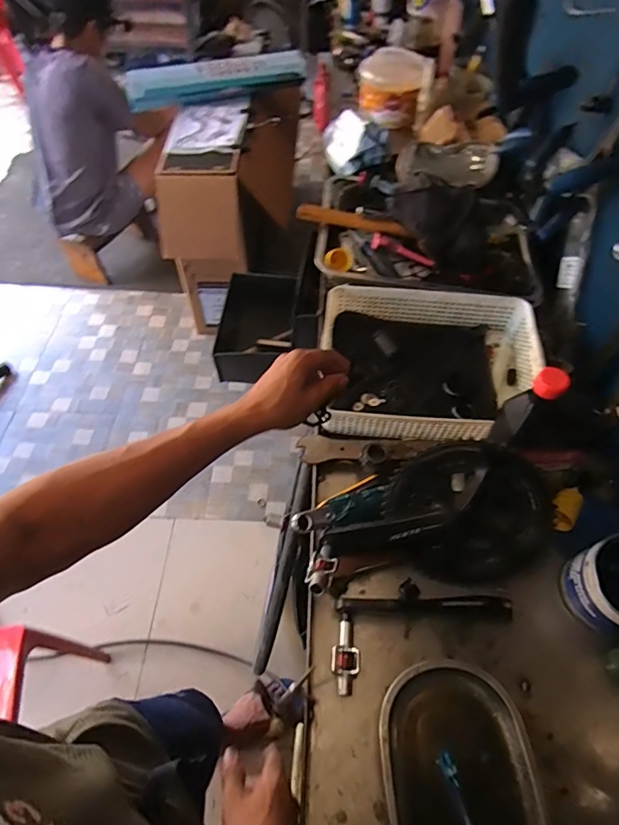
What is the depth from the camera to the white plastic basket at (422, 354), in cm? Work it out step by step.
Opposite edges: (320, 345), (542, 345)
True span across the line of sight ≈ 35.2 cm
Apparent span = 542 - 320 = 222 px
Focal length ≈ 470 px
Depth = focal length · true span / apparent span = 470 · 35.2 / 222 = 74.5 cm
